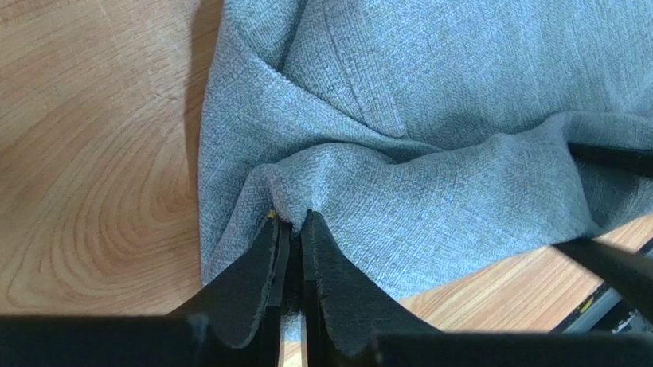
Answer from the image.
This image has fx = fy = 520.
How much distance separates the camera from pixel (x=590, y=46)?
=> 23.0 centimeters.
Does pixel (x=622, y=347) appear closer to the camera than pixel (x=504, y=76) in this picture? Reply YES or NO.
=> YES.
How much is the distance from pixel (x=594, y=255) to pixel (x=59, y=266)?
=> 18.7 centimeters.
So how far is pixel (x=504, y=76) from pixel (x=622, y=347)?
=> 18.8 centimeters.
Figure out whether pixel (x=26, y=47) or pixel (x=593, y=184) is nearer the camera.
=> Pixel (x=26, y=47).
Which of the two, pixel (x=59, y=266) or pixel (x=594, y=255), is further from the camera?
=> Pixel (x=594, y=255).
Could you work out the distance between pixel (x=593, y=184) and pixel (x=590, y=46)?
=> 6.3 centimeters.
